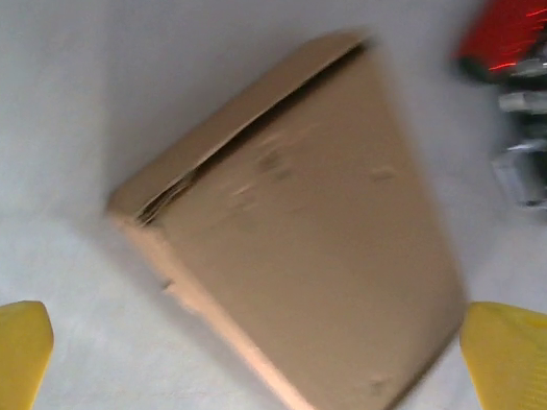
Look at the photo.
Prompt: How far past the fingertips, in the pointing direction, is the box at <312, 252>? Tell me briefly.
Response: About 0.133 meters along the axis.

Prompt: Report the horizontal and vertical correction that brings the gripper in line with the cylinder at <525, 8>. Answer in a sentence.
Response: Slide 0.213 meters to the right and 0.047 meters up.

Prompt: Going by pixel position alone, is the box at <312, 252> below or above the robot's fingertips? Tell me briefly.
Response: In the image, the box at <312, 252> is above the robot's fingertips.

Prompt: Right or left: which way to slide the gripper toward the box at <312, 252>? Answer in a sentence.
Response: I'd say right.

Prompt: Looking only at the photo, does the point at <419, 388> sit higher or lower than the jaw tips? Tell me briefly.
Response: The point at <419, 388> is lower in the photo.

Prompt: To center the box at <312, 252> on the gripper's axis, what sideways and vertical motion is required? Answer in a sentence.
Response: The in-plane displacement from the gripper axis to the box at <312, 252> amounts to 0.035 meters to the right and 0.081 meters down.

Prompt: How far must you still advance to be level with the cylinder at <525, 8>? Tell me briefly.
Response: 0.272 meters more.

